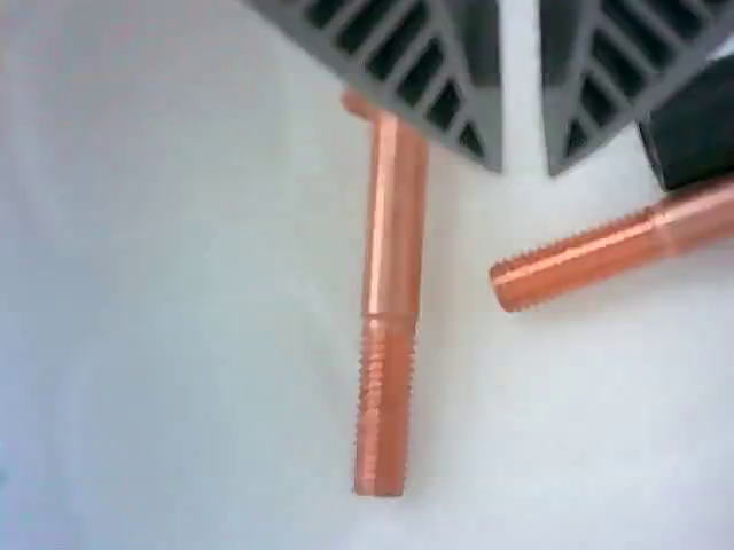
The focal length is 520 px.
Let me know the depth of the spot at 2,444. 7.6 in
